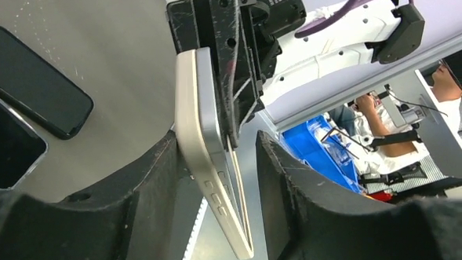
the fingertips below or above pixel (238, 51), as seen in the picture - Below.
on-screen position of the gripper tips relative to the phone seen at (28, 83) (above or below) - Below.
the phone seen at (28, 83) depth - 36 cm.
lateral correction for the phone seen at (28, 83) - Left.
